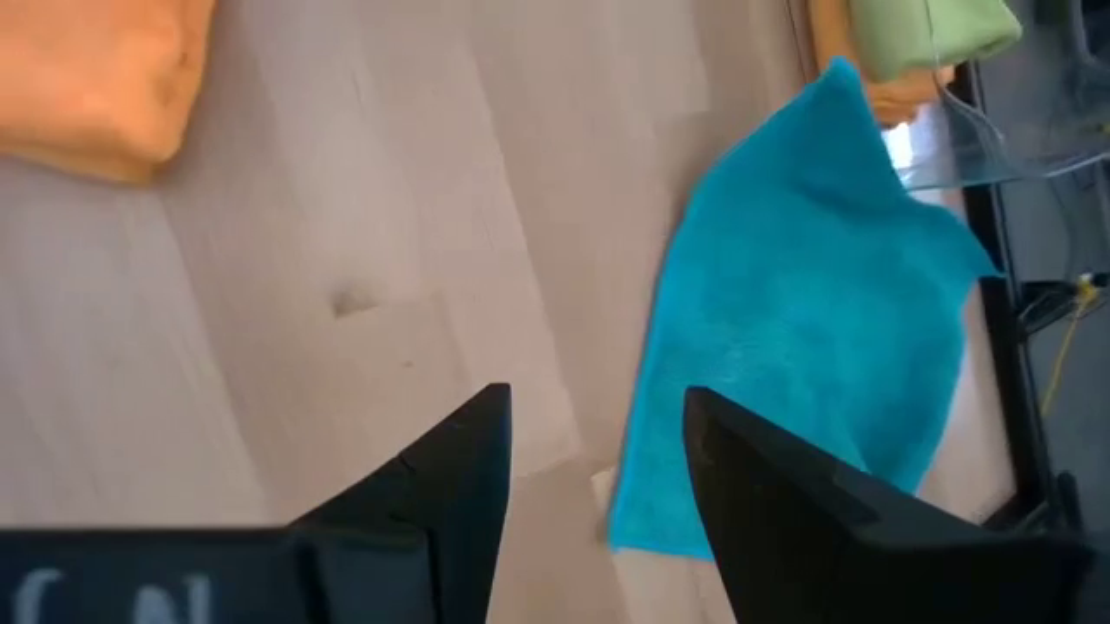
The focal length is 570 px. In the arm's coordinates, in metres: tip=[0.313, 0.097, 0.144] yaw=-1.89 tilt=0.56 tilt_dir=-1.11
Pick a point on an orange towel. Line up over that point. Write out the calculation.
Orange towel: at (101, 58)
Going straight down, the gripper lands at: (436, 364)
Gap right in the image ≈ -0.113 m
Gap up in the image ≈ 0.101 m
Image right, in the arm's axes = (cos(yaw), sin(yaw)) = (cos(-1.89), sin(-1.89)) = (-0.314, -0.949)
Image up, in the arm's axes = (-sin(yaw), cos(yaw)) = (0.949, -0.314)
Move = gap right × image right + gap up × image up = -0.113 × (-0.314, -0.949) + 0.101 × (0.949, -0.314) = (0.131, 0.076) m
New position = tip + move = (0.313, 0.097) + (0.131, 0.076) = (0.444, 0.173) m
Distance to move = √(0.131² + 0.076²) = 0.151 m
Lined up already (within 0.02 m)? 0.151 ≥ 0.02, so no
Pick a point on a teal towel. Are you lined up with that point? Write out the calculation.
Teal towel: at (822, 269)
Going straight down, the gripper lands at: (436, 364)
Gap right in the image ≈ 0.248 m
Gap up in the image ≈ 0.053 m
Image right, in the arm's axes = (cos(yaw), sin(yaw)) = (cos(-1.89), sin(-1.89)) = (-0.314, -0.949)
Image up, in the arm's axes = (-sin(yaw), cos(yaw)) = (0.949, -0.314)
Move = gap right × image right + gap up × image up = 0.248 × (-0.314, -0.949) + 0.053 × (0.949, -0.314) = (-0.028, -0.252) m
New position = tip + move = (0.313, 0.097) + (-0.028, -0.252) = (0.285, -0.155) m
Distance to move = √((-0.028)² + (-0.252)²) = 0.254 m
Lined up (within 0.02 m)? 0.254 ≥ 0.02, so no
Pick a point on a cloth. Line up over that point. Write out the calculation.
Cloth: at (914, 35)
Going straight down, the gripper lands at: (436, 364)
Gap right in the image ≈ 0.255 m
Gap up in the image ≈ 0.180 m
Image right, in the arm's axes = (cos(yaw), sin(yaw)) = (cos(-1.89), sin(-1.89)) = (-0.314, -0.949)
Image up, in the arm's axes = (-sin(yaw), cos(yaw)) = (0.949, -0.314)
Move = gap right × image right + gap up × image up = 0.255 × (-0.314, -0.949) + 0.180 × (0.949, -0.314) = (0.091, -0.299) m
New position = tip + move = (0.313, 0.097) + (0.091, -0.299) = (0.404, -0.202) m
Distance to move = √(0.091² + (-0.299)²) = 0.313 m
Lined up already (within 0.02 m)? 0.313 ≥ 0.02, so no
